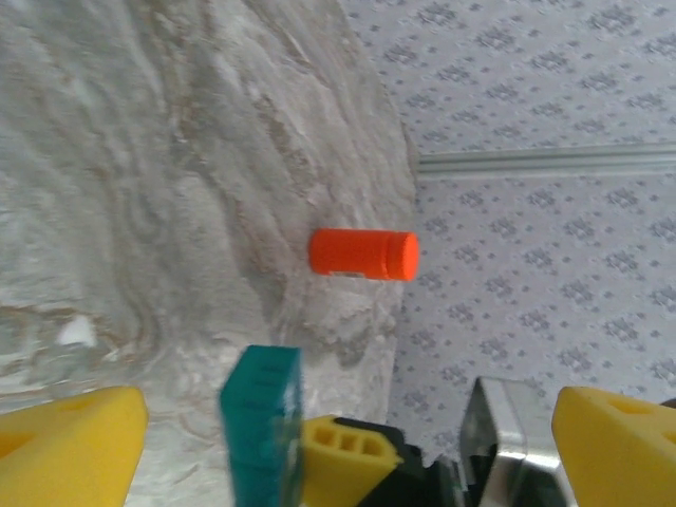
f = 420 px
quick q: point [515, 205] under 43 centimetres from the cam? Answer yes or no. no
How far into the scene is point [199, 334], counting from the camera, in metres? about 0.315 metres
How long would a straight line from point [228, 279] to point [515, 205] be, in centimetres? about 63.8 centimetres
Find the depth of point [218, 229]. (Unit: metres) about 0.329 metres
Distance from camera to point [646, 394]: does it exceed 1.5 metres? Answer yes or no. no
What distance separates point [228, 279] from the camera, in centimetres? about 34.2 centimetres
